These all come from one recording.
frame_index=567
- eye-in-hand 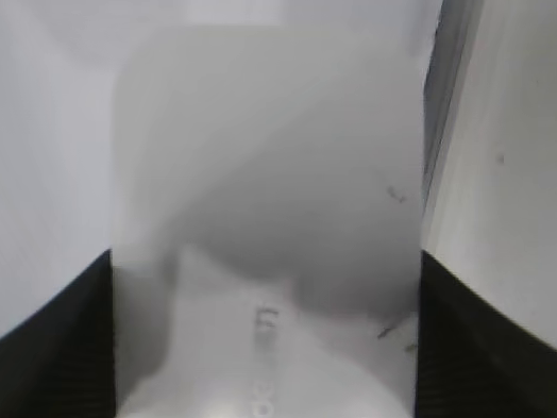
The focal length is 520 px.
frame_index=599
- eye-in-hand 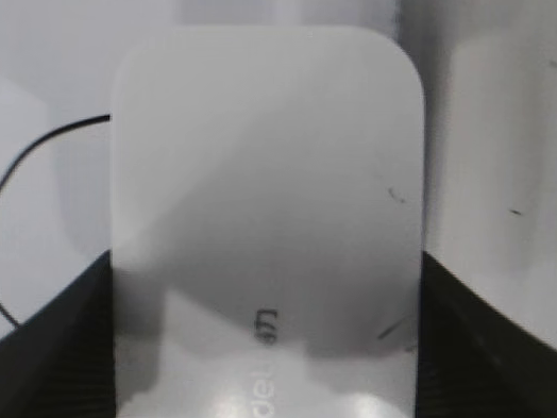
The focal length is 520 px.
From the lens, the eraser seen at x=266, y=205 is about 0.101 m away.
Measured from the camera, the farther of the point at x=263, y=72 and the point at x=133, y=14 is the point at x=133, y=14.
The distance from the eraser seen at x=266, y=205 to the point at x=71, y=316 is 0.039 m.
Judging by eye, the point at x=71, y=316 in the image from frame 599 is 0.087 m from the camera.
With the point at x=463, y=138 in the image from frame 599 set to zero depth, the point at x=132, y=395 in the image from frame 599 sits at -0.074 m.
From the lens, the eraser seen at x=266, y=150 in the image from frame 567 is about 0.100 m away.
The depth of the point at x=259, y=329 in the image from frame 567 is 0.104 m.
